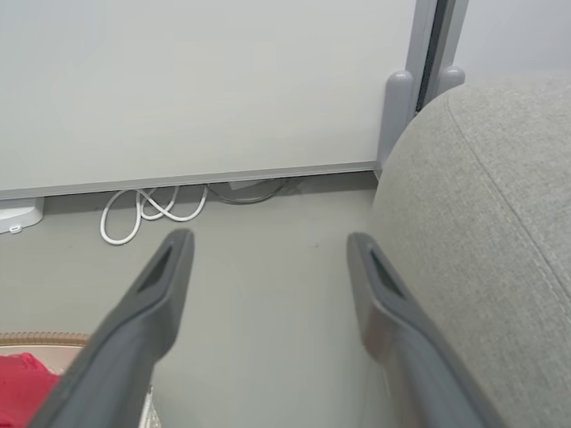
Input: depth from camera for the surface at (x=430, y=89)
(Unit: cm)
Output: about 62.5 centimeters
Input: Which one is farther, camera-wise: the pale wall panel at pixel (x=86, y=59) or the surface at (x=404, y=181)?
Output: the pale wall panel at pixel (x=86, y=59)
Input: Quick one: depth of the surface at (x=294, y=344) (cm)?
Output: about 53.5 centimeters
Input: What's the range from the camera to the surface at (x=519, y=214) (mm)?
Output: about 218 millimeters
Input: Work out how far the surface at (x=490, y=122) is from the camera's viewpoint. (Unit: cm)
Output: about 28.2 centimeters
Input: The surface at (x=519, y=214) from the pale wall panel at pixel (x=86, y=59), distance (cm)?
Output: about 57.2 centimeters
